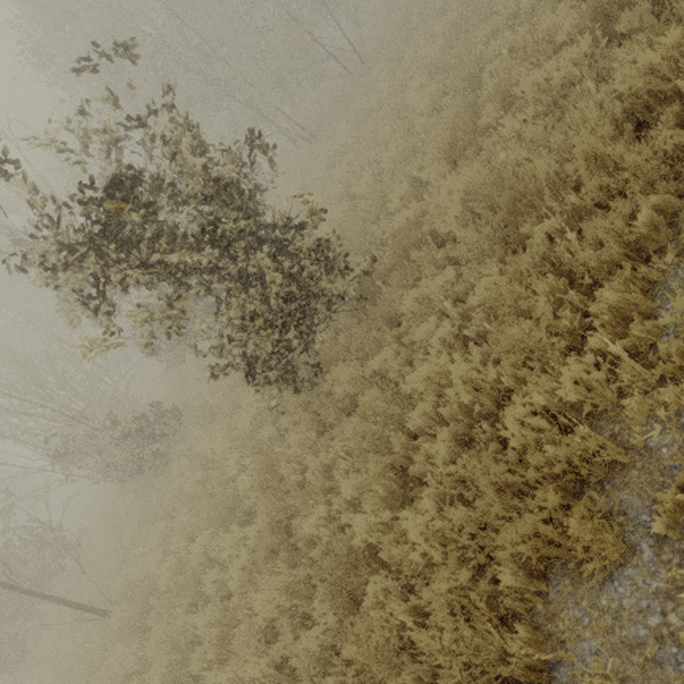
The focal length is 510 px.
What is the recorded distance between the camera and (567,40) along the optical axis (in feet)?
24.2

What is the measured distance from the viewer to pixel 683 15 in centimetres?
568

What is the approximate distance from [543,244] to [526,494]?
294cm

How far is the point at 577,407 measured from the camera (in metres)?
4.00

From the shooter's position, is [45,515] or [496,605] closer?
[496,605]

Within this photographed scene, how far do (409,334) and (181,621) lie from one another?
5877 millimetres

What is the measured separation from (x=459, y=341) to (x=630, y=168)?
2534 mm

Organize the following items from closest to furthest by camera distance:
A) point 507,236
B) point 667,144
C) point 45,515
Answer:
point 667,144 → point 507,236 → point 45,515

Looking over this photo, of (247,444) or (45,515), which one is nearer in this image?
(247,444)

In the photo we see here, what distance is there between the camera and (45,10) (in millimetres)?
20585

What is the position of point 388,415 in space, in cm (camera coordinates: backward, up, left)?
(-581, -88, -56)

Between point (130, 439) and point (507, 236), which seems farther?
point (130, 439)

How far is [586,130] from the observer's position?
5.19 m

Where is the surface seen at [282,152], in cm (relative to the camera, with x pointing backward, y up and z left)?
(-2909, 986, 297)

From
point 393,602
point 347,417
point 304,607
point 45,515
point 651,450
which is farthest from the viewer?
point 45,515

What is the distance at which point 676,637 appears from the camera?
2453 mm

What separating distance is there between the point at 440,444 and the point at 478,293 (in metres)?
1.80

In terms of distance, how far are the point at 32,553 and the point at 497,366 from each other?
712 inches

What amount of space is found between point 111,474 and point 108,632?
691 cm

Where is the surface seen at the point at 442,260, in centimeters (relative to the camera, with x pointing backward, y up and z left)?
(-726, 111, -145)

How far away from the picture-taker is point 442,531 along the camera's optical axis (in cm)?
420

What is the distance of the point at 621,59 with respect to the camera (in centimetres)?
583

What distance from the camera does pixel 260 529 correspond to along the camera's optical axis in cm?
718
